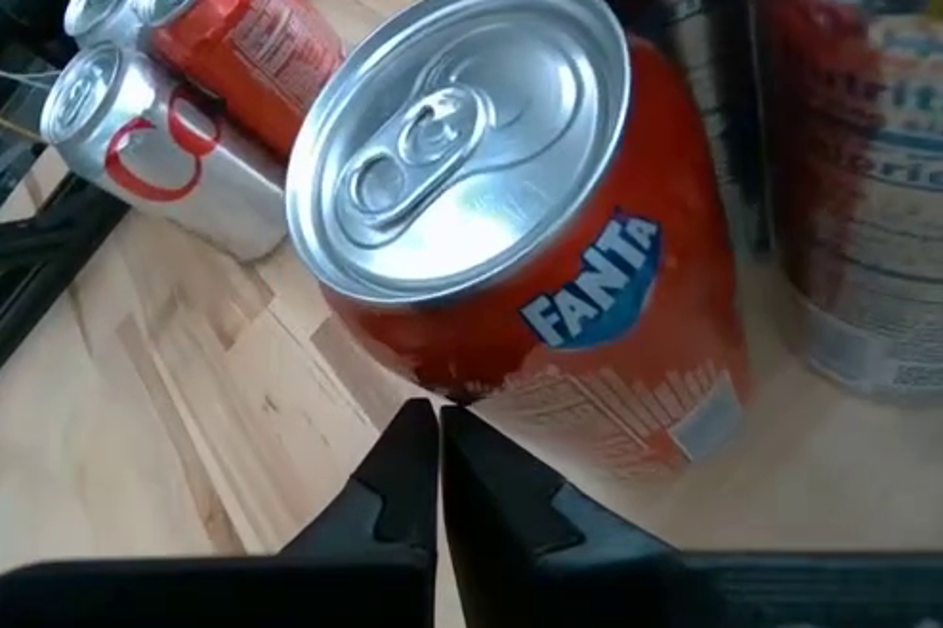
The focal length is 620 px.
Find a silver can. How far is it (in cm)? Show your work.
Position in the image: (140, 136)
Opposite edges: (137, 207), (208, 103)
Span in pixels = √((208 − 137)² + (207 − 103)²) = 126 px
Real span ≈ 6.0 cm
Distance = focal length × real span / span in pixels = 620 × 6.0 / 126 = 29.5 cm
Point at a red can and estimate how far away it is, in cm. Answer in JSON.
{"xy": [504, 212], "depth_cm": 8.0}
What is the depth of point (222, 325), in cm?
35.7
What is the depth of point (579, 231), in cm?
7.6
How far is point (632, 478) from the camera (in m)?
0.171
